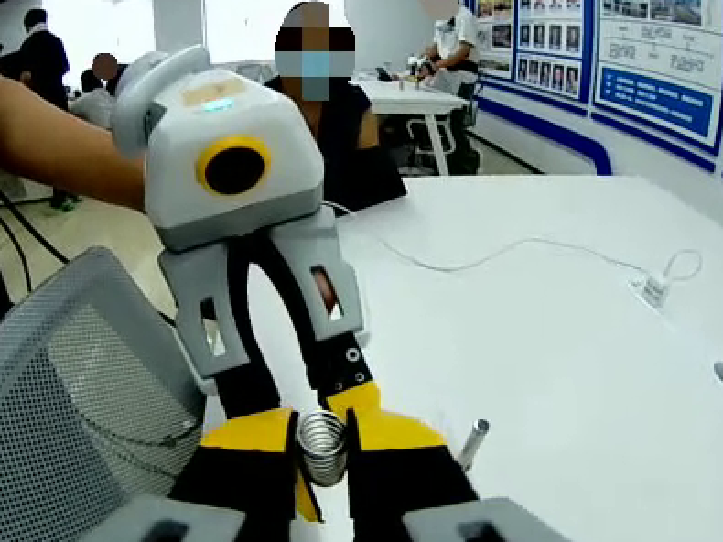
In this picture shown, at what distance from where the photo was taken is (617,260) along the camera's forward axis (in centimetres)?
55.8

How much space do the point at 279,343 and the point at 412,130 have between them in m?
2.286

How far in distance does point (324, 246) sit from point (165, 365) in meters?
0.246

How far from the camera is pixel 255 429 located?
0.092 metres

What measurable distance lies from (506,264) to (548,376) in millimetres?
223

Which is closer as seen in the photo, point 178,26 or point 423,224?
point 423,224

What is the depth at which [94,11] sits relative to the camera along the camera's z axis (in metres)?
3.158

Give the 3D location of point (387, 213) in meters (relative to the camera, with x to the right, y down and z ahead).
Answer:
(0.047, -0.104, 0.696)

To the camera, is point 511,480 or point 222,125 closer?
point 222,125

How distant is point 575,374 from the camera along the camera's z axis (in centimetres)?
35.9

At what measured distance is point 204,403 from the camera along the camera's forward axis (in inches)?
13.99

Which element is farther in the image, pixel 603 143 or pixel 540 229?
pixel 603 143

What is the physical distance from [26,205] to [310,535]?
4254mm

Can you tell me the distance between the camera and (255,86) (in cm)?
13.1

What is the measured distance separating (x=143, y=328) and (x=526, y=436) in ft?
1.152

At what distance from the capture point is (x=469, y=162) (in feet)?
8.982

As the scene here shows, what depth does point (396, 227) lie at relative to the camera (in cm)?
64.5

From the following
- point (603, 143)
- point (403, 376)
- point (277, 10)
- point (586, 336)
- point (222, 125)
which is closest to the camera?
point (222, 125)

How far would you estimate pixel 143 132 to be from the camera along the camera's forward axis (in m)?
0.131

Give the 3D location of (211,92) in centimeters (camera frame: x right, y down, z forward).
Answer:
(-5.6, -6.7, 12.8)

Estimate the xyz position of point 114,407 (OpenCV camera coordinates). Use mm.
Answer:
(-198, 119, 257)

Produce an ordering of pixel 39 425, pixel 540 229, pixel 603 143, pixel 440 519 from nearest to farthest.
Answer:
pixel 440 519 → pixel 39 425 → pixel 540 229 → pixel 603 143

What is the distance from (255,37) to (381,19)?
1.543 meters
